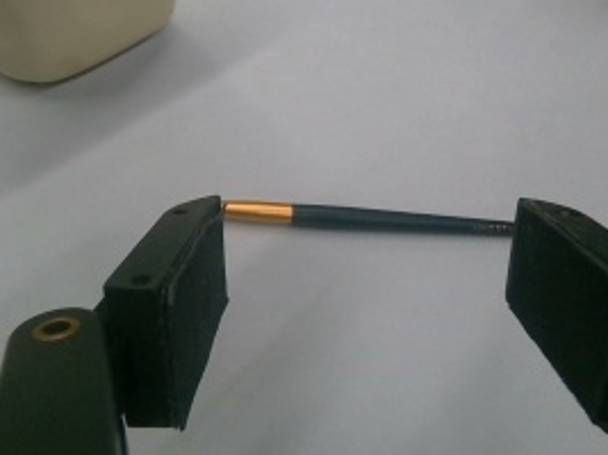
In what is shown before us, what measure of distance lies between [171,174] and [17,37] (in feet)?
0.220

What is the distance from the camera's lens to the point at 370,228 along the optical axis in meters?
0.190

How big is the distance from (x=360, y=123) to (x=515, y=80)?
0.099 m

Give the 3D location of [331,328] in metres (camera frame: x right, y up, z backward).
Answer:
(0.009, -0.034, -0.167)

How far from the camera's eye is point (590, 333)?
0.078 meters

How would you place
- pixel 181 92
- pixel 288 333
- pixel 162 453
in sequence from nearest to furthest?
pixel 162 453 < pixel 288 333 < pixel 181 92

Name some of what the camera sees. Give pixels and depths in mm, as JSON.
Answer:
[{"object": "pencil", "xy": [372, 219], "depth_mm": 189}]

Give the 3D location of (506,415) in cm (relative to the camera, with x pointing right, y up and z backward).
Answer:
(6.8, -6.3, -16.4)

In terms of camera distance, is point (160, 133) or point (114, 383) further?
point (160, 133)

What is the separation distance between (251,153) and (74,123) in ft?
0.223

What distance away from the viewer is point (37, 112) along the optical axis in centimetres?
19.0

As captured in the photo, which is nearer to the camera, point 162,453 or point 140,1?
point 162,453

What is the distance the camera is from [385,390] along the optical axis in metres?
0.160

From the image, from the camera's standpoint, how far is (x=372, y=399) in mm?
158

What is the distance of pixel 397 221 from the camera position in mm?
191

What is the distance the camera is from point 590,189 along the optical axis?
0.226m

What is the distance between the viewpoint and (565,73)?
0.883 feet

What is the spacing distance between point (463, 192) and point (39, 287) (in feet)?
0.537
